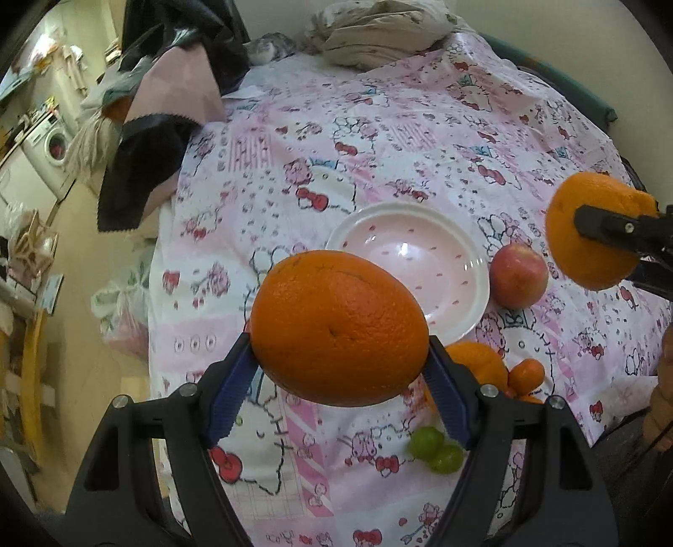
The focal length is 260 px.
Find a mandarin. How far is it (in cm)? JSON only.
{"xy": [340, 333], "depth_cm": 9.0}
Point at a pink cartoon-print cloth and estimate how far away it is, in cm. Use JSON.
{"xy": [454, 131], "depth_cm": 46.8}
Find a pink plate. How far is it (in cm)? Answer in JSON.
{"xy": [412, 242], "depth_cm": 33.5}
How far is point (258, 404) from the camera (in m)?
0.218
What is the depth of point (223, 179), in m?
0.385
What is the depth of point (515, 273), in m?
0.246
